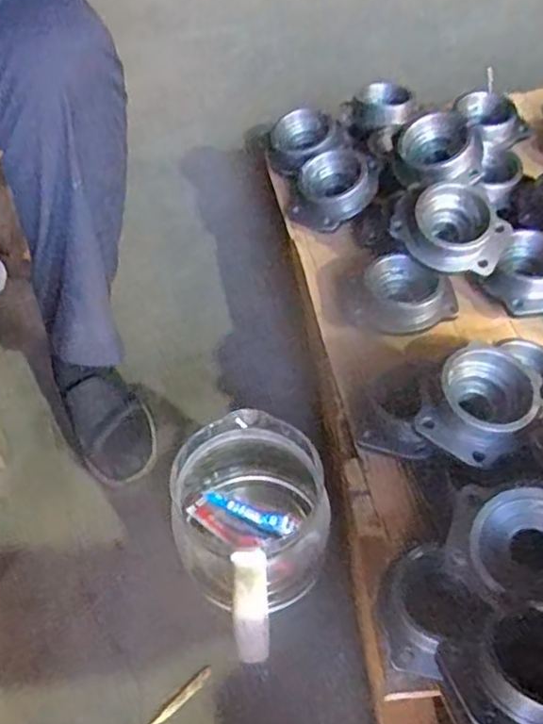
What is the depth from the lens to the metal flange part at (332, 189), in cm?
88.2
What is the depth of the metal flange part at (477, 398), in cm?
59.6
